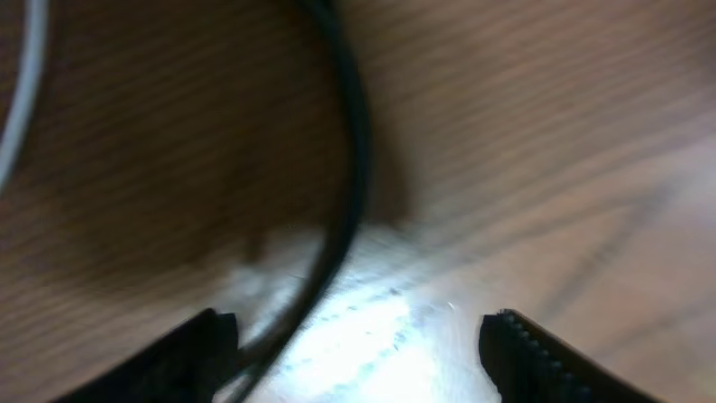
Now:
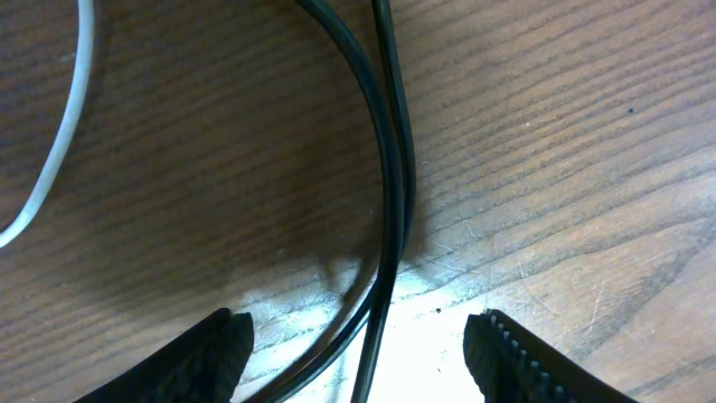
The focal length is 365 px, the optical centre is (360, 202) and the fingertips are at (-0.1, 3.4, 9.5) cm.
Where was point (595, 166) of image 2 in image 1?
[542, 155]
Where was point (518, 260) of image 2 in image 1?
[471, 245]
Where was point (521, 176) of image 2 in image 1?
[475, 165]
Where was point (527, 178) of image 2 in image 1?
[480, 167]
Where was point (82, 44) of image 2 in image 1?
[30, 57]
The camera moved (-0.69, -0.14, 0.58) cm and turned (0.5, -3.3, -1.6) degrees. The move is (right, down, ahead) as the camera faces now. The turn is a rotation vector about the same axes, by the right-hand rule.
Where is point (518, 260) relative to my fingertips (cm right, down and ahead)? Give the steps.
Same point in image 1: (471, 245)
Lens distortion: small
Corrected for the turn = (471, 245) rotated by (-0.5, 3.3, 1.6) degrees = (493, 253)
Disparity in x = 493 - 518 = -25 px
Pixels from centre = 493 - 360 = 133 px
Depth = (focal length * move right - pixels from centre * move ahead) / disparity = (365 * (-0.69) - 133 * 0.58) / (-25) = (-251.85 - 77.14) / (-25) = -328.99 / (-25) = 13.2 cm
Right of the camera = (x - centre x) * depth / focal length = (518 - 360) * 13.2 / 365 = 5.7 cm
Down from the camera = (y - centre y) * depth / focal length = (260 - 202) * 13.2 / 365 = 2.1 cm
Offset = (right, down, depth) - fingertips = (5.7, 2.1, 13.2) - (-0.1, 3.4, 9.5) = (5.8, -1.3, 3.7) cm
Between the fingers? no
